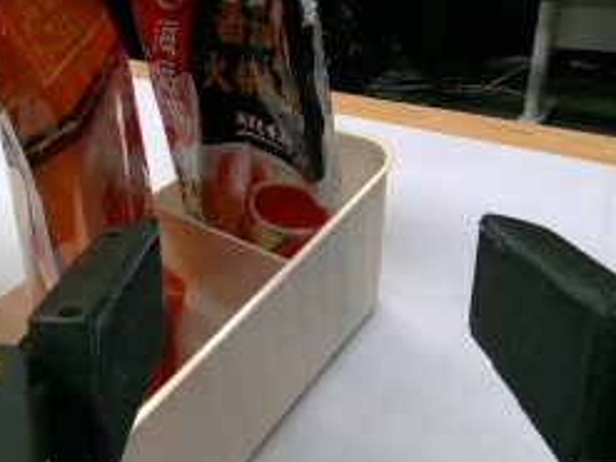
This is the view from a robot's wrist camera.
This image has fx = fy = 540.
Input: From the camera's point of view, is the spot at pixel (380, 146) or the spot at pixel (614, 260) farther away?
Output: the spot at pixel (614, 260)
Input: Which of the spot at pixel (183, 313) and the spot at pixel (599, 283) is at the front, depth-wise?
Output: the spot at pixel (599, 283)
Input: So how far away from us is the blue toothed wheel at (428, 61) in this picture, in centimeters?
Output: no blue toothed wheel in this image
